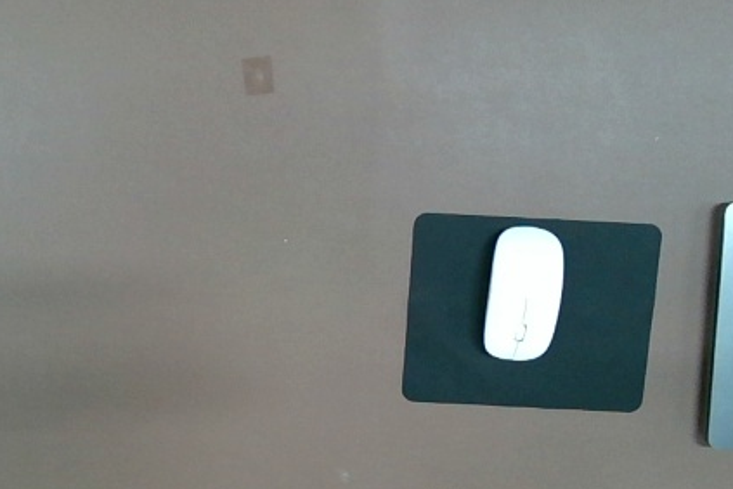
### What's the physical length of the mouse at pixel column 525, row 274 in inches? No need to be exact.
Roughly 4 inches

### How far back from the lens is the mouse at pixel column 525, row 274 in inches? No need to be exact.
Roughly 22 inches

